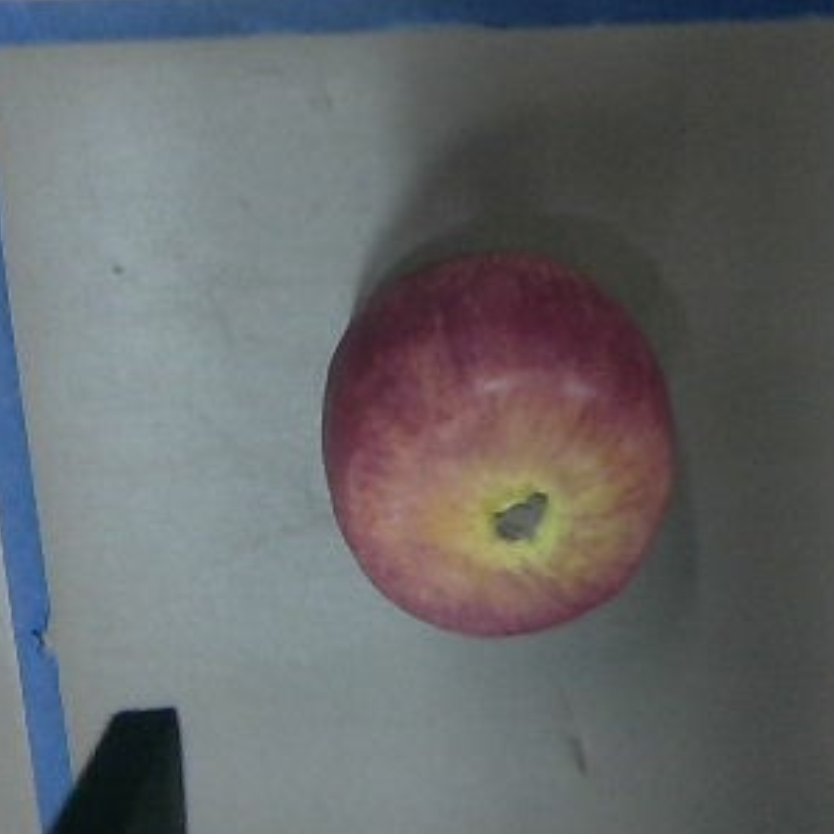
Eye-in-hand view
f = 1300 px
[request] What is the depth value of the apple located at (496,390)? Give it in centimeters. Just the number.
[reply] 24.4
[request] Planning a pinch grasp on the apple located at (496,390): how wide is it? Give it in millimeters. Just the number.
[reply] 69
